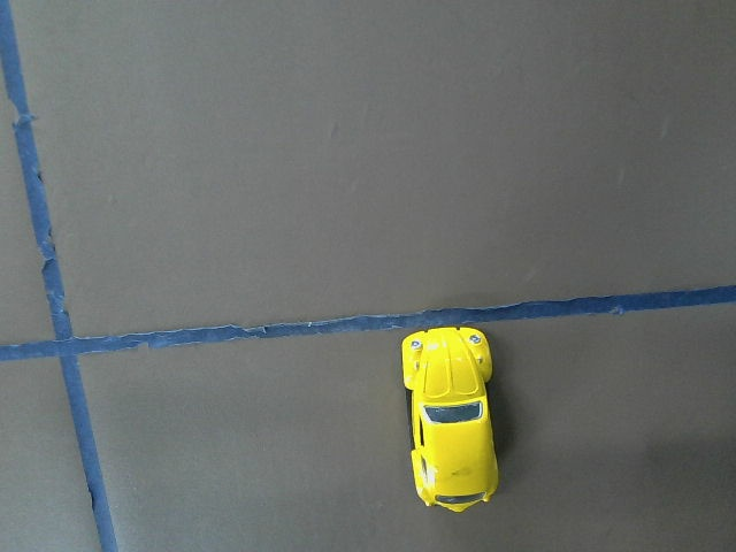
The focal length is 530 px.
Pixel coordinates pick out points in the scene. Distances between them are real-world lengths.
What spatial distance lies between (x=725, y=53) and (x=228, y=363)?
31.1 cm

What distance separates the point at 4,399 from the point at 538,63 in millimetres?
351

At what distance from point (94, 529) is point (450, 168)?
0.301 meters

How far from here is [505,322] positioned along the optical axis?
299 mm

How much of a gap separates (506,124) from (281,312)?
6.20 inches

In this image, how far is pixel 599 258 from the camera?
29.2cm

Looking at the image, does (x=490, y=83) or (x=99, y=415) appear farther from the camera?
(x=99, y=415)

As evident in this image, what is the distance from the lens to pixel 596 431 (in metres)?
0.311

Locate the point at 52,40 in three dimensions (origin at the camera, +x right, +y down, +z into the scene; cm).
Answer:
(-16.2, -12.3, 27.3)

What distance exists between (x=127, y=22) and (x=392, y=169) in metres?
0.155

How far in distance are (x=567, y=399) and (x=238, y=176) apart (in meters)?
0.222

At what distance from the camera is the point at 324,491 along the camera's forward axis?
31.9cm

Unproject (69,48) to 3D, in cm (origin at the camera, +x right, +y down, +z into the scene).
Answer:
(-15.4, -11.9, 27.4)

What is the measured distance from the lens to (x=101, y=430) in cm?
31.3

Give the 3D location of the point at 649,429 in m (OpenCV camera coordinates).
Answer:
(0.163, 0.087, 0.310)

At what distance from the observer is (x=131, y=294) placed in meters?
0.298

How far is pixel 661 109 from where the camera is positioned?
27.7 cm

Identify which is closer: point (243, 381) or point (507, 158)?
point (507, 158)

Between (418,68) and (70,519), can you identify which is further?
(70,519)

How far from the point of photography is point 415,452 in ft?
0.971

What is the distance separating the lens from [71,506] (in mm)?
322
